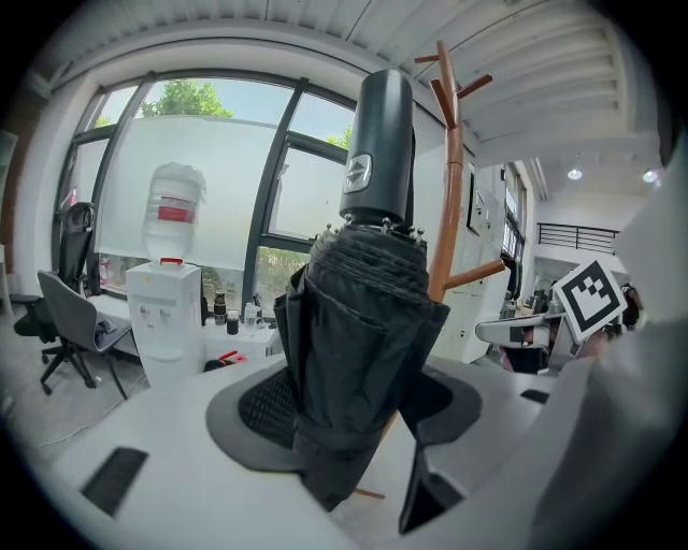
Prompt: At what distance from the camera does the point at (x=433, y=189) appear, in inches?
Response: It's 32.5 in away.

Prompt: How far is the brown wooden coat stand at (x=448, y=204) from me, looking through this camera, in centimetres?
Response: About 21.9 cm.

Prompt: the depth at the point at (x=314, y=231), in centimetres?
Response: Around 126.7 cm.

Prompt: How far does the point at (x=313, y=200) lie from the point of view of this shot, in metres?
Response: It's 1.211 m away.

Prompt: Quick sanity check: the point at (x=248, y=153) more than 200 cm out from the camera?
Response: No.

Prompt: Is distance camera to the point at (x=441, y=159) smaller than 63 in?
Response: Yes.

